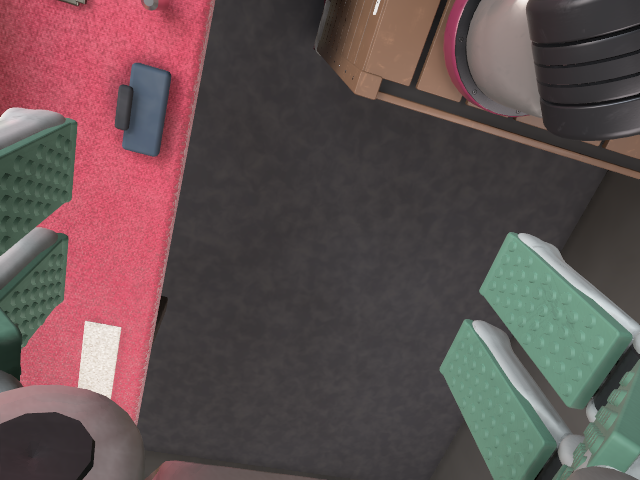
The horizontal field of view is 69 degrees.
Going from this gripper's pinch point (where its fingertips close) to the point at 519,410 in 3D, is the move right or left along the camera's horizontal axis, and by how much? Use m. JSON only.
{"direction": "right", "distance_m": 0.056}

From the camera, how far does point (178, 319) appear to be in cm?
173.5

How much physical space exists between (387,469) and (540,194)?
4.681 feet

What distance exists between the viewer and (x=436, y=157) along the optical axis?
5.032 feet

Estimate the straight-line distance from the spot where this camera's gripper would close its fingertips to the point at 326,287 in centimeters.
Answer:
160.3

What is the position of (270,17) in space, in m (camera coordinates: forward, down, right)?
(1.316, -0.626, -0.139)

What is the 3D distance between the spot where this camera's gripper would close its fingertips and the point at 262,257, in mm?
1532

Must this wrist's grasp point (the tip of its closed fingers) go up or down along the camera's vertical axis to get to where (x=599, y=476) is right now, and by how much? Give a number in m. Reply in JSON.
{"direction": "down", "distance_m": 0.019}

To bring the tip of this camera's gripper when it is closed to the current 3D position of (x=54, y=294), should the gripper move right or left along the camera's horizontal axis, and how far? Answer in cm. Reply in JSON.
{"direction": "left", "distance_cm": 5.9}

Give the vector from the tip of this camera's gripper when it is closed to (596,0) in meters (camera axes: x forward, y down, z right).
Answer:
(0.212, -0.181, 0.211)

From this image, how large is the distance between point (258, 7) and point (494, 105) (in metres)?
0.961

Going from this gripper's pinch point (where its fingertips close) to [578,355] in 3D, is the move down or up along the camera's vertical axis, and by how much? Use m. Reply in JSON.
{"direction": "down", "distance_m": 0.017}

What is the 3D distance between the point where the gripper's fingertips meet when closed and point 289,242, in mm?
1504

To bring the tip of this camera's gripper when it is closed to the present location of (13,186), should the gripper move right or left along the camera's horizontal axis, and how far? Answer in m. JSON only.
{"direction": "left", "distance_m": 0.047}

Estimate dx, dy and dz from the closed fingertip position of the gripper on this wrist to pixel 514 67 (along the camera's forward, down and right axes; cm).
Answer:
(35.6, -18.6, 21.1)

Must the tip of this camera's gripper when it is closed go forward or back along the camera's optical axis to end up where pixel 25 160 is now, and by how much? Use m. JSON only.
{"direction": "back", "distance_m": 0.041}

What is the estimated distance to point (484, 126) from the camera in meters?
0.625

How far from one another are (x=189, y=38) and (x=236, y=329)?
131.3 cm

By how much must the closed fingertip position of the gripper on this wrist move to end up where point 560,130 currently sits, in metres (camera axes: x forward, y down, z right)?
(0.289, -0.105, 0.224)

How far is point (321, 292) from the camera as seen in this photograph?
1.730 m
